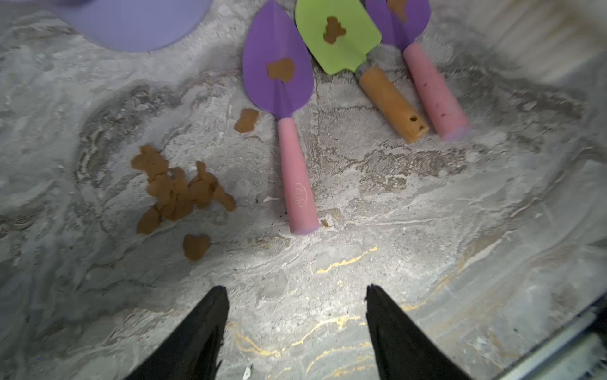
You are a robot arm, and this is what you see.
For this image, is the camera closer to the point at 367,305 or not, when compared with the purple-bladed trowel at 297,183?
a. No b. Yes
b

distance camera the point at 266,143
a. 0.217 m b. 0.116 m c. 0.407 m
a

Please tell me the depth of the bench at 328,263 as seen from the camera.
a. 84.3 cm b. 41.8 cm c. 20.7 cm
c

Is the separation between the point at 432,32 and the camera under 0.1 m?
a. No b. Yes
a

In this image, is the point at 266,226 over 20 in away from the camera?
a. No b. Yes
a

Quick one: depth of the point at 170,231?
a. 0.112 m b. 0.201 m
b

